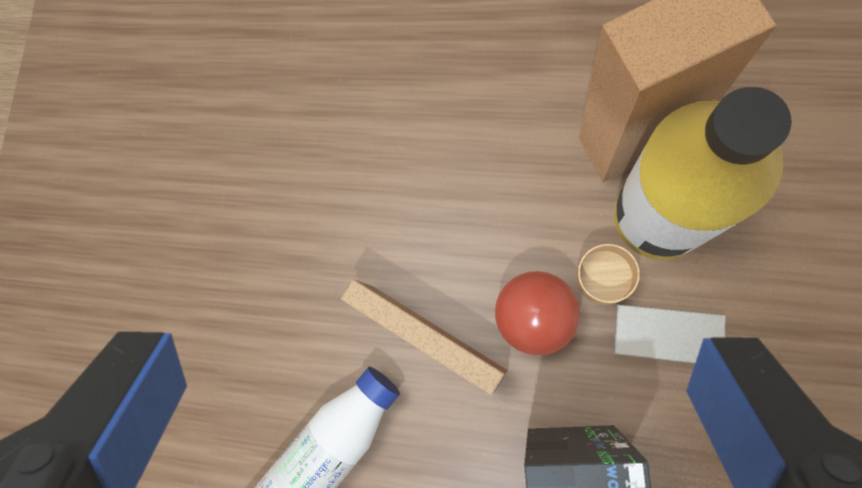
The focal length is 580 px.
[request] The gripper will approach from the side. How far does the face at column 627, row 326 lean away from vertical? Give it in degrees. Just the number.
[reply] 90
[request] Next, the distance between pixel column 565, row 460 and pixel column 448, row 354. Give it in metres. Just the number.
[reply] 0.108
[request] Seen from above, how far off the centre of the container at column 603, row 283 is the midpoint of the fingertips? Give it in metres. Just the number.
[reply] 0.085
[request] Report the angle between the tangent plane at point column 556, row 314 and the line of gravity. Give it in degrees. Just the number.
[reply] 64
